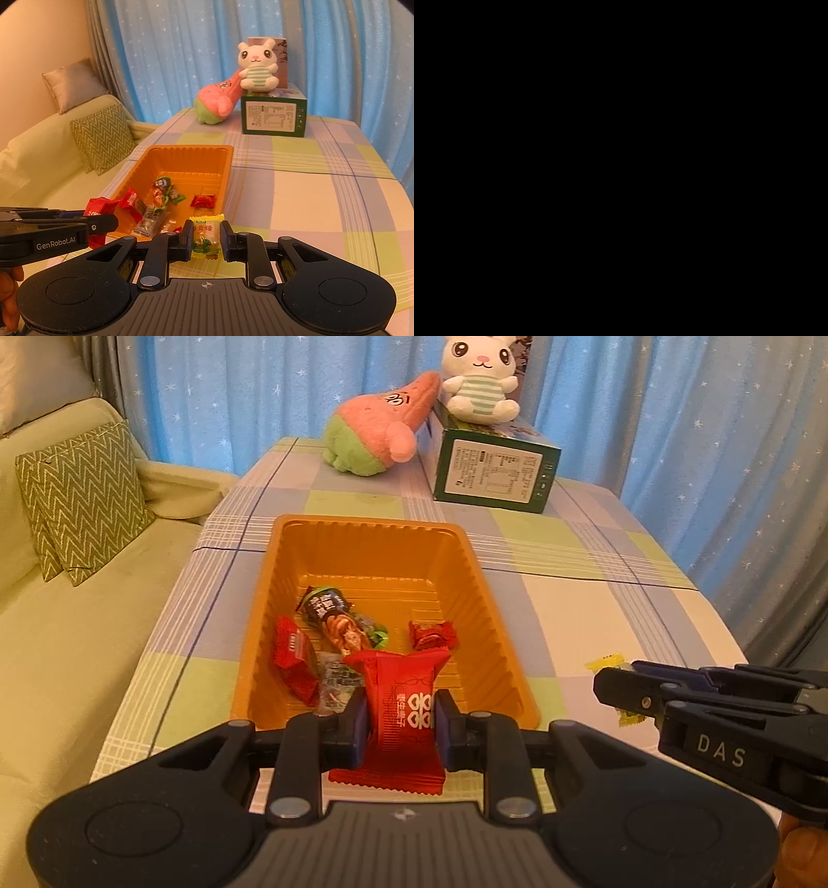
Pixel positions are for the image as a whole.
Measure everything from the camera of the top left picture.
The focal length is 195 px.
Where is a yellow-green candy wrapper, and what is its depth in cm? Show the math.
Pixel: (207, 235)
Endpoints: (207, 215), (211, 259)
Size in pixels = √((211 - 207)² + (259 - 215)²) = 44 px
Physical size ≈ 3.3 cm
Distance = focal length · physical size / size in pixels = 195 · 3.3 / 44 = 14.6 cm
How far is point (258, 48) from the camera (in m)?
0.480
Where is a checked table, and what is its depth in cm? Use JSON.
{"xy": [310, 193], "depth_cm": 37.5}
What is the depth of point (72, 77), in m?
1.042
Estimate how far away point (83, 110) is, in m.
1.097
